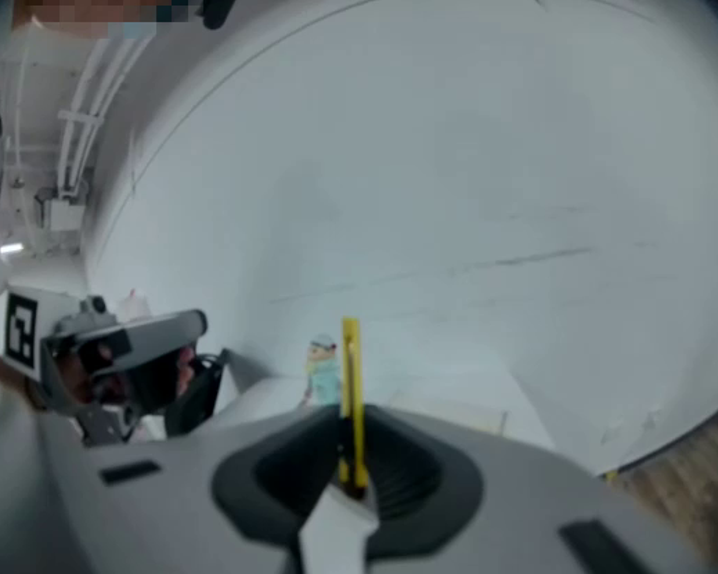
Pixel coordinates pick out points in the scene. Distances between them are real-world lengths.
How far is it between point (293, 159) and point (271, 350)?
705 millimetres

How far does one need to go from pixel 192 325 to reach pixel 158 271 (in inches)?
56.35

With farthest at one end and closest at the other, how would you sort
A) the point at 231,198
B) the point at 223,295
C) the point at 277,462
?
1. the point at 223,295
2. the point at 231,198
3. the point at 277,462

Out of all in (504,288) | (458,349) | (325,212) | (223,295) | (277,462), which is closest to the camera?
(277,462)

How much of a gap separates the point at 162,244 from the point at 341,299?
1183 mm

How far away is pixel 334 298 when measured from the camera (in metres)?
0.646

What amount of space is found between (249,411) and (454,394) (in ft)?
2.023

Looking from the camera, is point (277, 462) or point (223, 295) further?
point (223, 295)

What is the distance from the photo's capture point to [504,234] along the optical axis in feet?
1.533

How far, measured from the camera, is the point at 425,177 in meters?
0.510

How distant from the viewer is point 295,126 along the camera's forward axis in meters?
0.593

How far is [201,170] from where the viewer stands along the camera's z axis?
75.2 centimetres

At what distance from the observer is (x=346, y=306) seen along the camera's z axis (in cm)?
63.7

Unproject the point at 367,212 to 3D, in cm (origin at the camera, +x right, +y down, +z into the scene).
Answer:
(2.4, -21.1, 57.4)

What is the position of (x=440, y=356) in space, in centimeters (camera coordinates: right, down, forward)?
(24.0, 19.9, 56.6)

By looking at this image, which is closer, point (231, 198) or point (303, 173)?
point (303, 173)

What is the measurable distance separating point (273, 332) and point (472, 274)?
2.307 ft

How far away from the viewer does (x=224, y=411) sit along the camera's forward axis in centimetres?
55.0

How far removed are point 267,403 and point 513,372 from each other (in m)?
0.777

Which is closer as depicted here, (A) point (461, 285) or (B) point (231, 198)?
(A) point (461, 285)

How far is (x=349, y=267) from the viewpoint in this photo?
2.020ft

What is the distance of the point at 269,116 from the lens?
0.614 meters

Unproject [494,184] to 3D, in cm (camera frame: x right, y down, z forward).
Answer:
(34.4, -26.4, 45.6)
